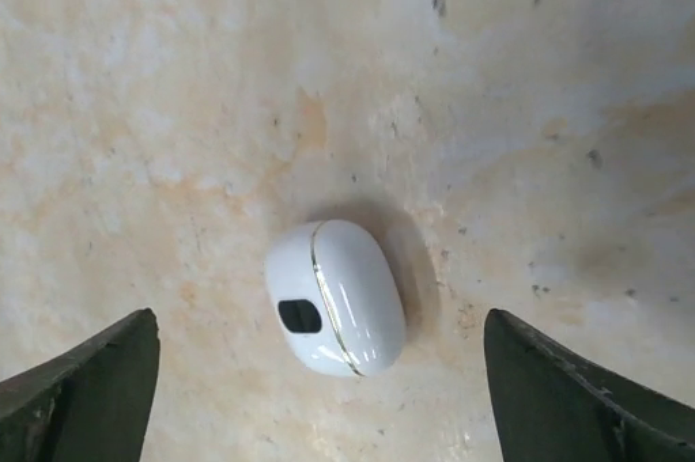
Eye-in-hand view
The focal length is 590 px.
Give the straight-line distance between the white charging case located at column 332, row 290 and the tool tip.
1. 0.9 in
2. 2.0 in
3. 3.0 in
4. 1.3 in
4.
